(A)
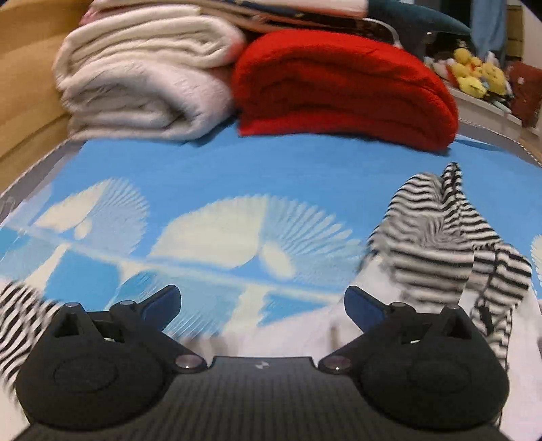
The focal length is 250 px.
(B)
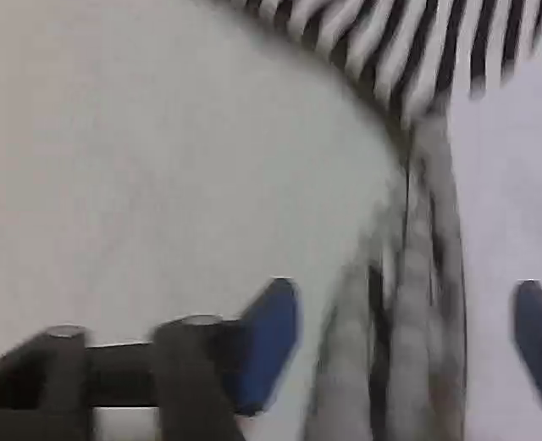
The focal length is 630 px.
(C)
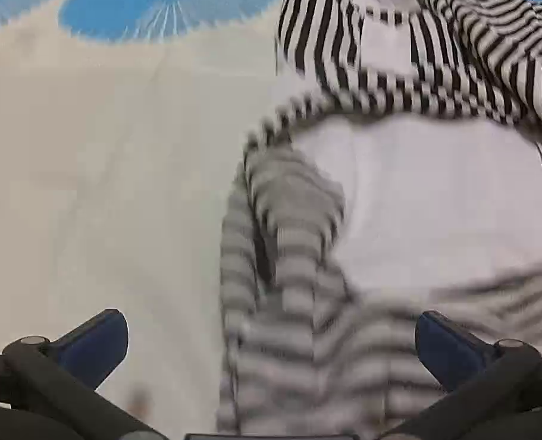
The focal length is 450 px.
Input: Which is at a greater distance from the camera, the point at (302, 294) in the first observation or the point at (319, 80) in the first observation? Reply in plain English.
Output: Of the point at (302, 294) in the first observation and the point at (319, 80) in the first observation, the more distant from the viewpoint is the point at (319, 80) in the first observation.
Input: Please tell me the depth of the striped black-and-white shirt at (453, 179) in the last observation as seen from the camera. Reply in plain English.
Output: From the lens, the striped black-and-white shirt at (453, 179) in the last observation is about 31.3 cm away.
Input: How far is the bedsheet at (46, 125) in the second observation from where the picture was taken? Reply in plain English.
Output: The range from the camera to the bedsheet at (46, 125) in the second observation is 26.1 cm.
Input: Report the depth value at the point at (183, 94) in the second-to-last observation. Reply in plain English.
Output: The point at (183, 94) in the second-to-last observation lies at roughly 27.5 cm from the camera.
